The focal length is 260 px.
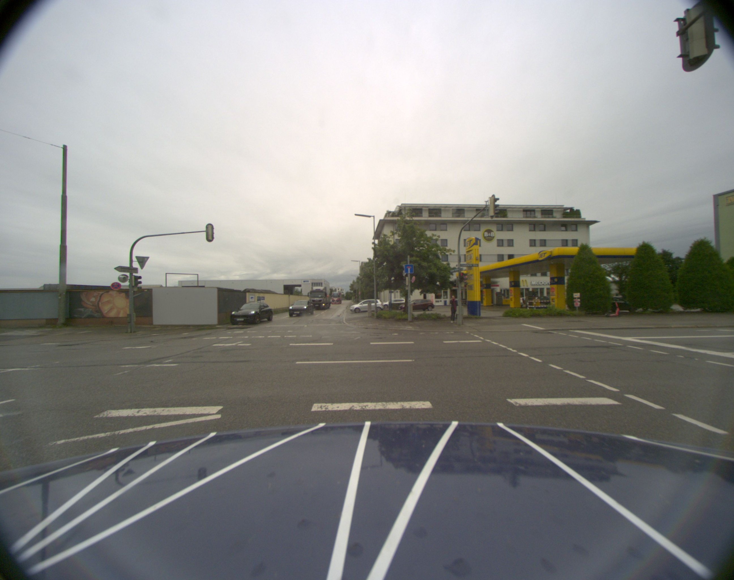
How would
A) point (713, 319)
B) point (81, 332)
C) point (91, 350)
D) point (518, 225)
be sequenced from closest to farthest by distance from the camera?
point (91, 350) → point (81, 332) → point (713, 319) → point (518, 225)

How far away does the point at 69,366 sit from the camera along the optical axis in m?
7.32

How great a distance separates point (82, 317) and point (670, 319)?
37.7m

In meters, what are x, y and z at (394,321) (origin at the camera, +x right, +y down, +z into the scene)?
(1.90, 2.03, 18.59)

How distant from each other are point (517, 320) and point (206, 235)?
2019 centimetres

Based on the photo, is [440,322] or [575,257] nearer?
[440,322]

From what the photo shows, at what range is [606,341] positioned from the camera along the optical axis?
1009 cm

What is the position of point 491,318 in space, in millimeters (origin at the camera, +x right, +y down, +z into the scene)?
(9099, 1903, 19038)

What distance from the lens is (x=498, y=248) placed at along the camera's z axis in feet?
151

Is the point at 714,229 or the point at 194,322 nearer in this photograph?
the point at 194,322

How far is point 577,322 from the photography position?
1621cm

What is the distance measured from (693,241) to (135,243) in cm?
3975

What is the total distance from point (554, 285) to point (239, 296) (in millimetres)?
30259

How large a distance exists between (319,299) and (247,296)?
51.1 ft

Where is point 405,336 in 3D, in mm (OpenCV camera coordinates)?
(1825, 2122, 12622)

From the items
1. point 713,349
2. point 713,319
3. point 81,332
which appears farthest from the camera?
point 713,319

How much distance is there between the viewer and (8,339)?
1295 centimetres

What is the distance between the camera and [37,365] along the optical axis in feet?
24.8

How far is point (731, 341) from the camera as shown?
31.4 feet

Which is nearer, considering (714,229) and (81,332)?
(81,332)

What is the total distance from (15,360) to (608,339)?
70.4 ft

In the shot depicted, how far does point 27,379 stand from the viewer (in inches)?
240

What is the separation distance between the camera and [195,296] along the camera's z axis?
17631mm
